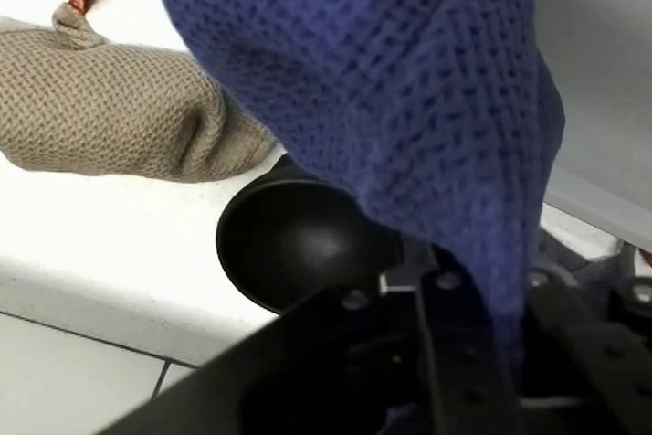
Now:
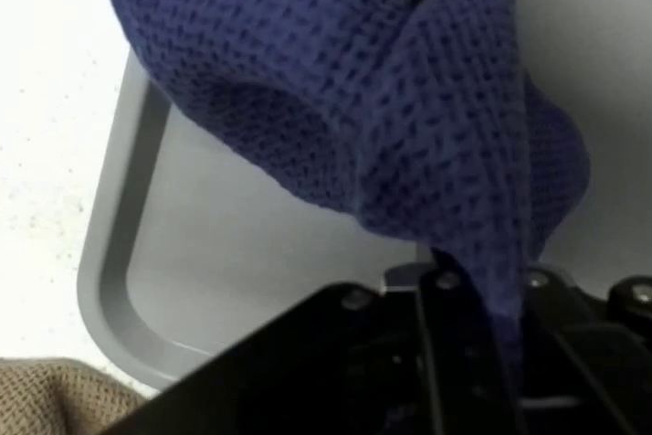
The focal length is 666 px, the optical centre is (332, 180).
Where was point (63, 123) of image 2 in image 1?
out of view
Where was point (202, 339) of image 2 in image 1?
hidden
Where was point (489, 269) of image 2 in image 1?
on the gripper
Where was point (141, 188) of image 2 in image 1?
out of view
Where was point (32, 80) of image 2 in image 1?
out of view
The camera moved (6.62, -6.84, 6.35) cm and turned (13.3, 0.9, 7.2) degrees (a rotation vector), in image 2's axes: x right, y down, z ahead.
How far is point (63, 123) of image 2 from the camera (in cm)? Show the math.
Match in image 1: out of view, so can't triangulate
Depth by eye ≈ 31.6 cm
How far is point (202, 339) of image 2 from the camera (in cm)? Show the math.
Match in image 1: hidden, so can't triangulate
Depth by eye ≈ 35.5 cm
